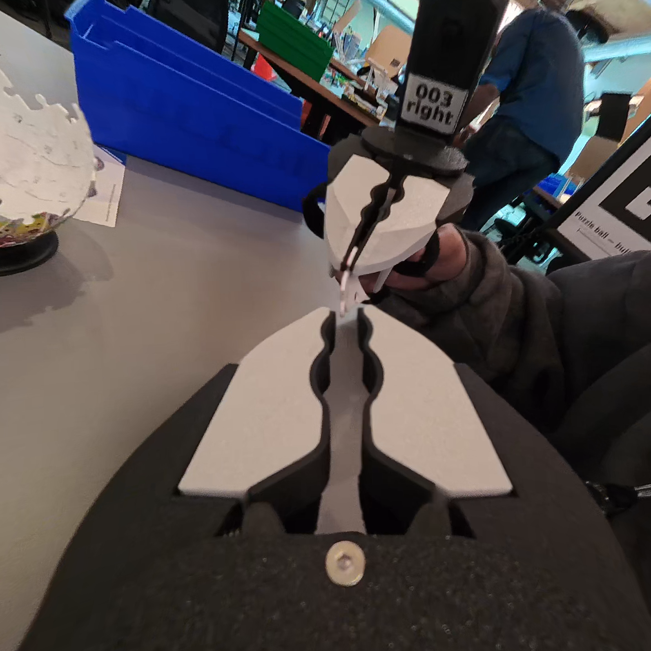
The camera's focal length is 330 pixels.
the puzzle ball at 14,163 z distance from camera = 25 cm
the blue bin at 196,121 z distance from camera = 38 cm
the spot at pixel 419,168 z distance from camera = 20 cm
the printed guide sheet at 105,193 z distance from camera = 33 cm
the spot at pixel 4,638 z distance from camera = 12 cm
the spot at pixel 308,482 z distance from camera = 7 cm
